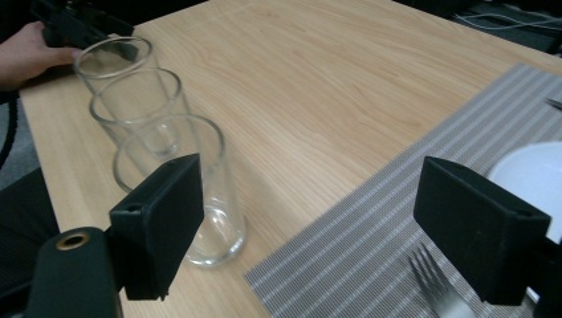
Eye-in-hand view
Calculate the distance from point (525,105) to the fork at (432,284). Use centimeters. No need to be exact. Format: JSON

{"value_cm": 26}

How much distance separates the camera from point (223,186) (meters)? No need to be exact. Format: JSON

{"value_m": 0.17}

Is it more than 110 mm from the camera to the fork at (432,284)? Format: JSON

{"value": true}

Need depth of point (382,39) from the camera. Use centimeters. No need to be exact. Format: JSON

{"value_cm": 45}

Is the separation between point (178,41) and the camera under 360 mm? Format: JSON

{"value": false}

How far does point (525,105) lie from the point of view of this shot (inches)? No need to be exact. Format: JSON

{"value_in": 13}

